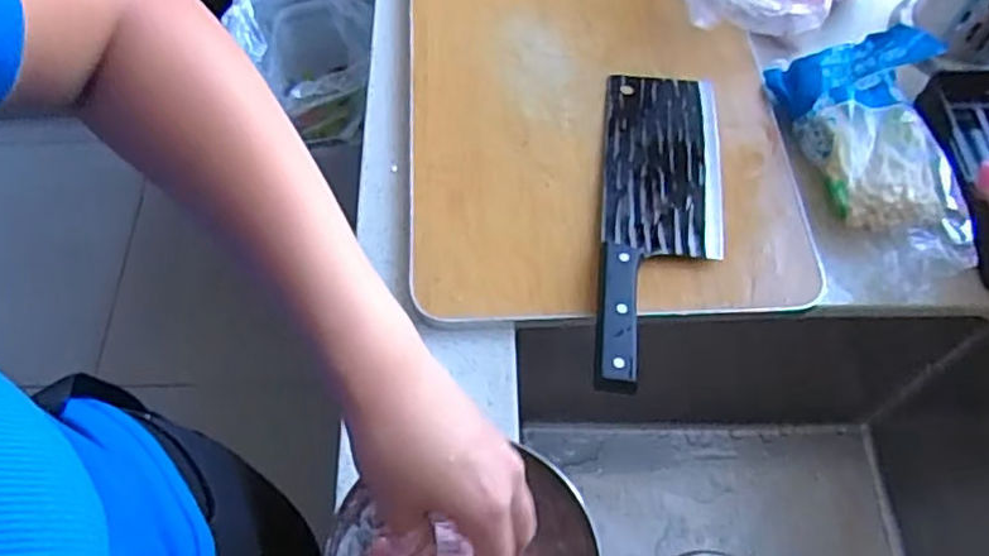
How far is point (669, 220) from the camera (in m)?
0.561
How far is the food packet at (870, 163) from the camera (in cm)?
57.6
